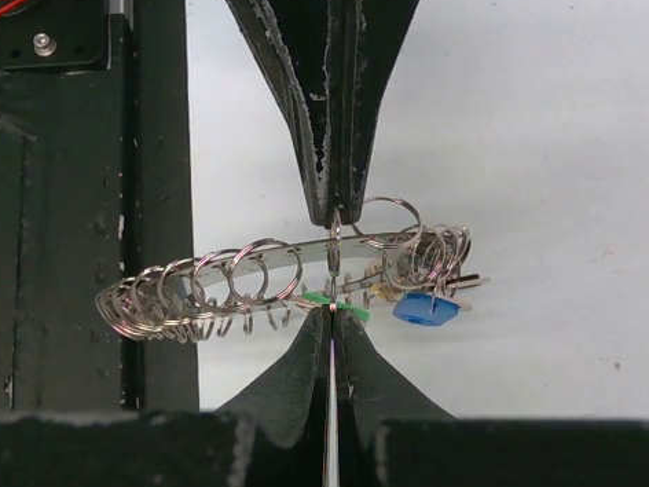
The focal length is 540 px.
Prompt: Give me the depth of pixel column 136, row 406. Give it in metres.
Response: 0.311

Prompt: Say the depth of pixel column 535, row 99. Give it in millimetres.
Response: 360

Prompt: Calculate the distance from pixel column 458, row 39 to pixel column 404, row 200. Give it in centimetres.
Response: 12.5

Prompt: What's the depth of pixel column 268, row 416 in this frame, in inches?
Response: 3.0

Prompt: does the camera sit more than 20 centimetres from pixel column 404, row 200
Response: Yes.

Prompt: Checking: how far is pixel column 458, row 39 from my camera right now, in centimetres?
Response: 37.2

